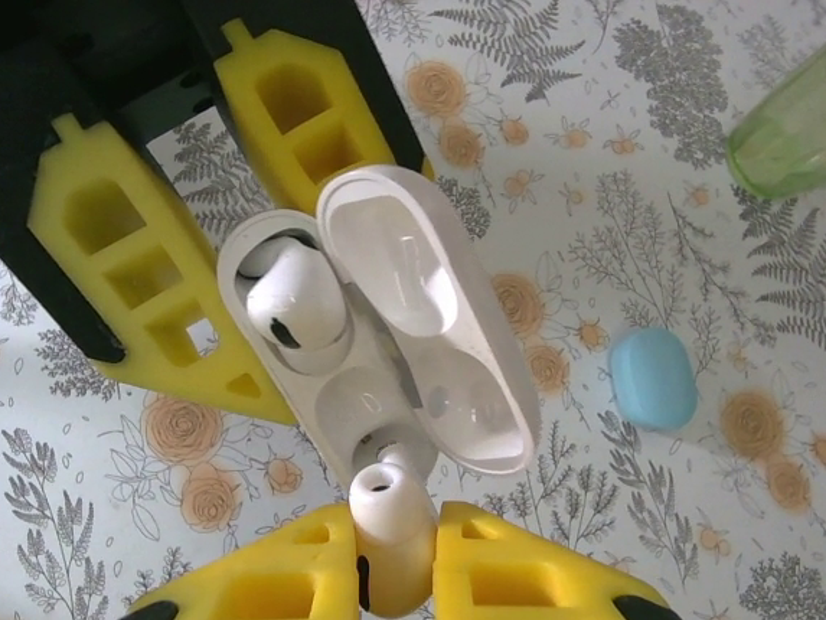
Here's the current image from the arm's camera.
<question>A laser rangefinder at the camera fires one pulse that strikes both the cup and the seated earbud located at (297, 306). Does the reflection off the cup come back earlier?</question>
<answer>no</answer>
<question>If a divider were set up midway between the lid and the cup, which compartment would the lid end up in, from the camera's view: right or left?</question>
<answer>left</answer>
<question>Is it wrong to say the seated earbud located at (297, 306) isn't to the right of the cup?</question>
<answer>no</answer>
<question>If a depth image from this camera shows near things brighter, would the seated earbud located at (297, 306) appear brighter than the cup?</question>
<answer>yes</answer>
